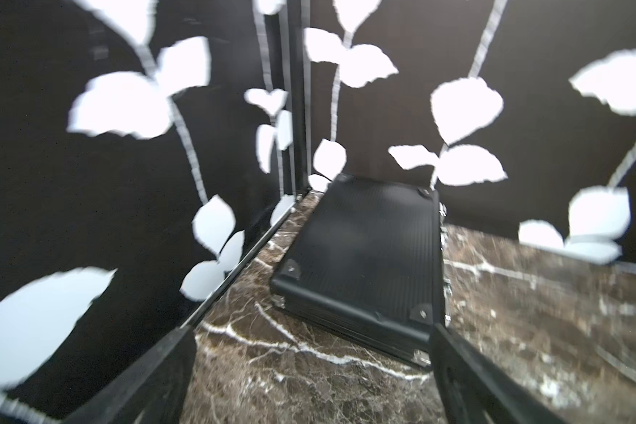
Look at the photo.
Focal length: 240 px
Laterally, the black case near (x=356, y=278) lies away from the gripper tips by 55mm right.
Depth-wise, along the approach, the black case lies in front of the fingers by 168mm.
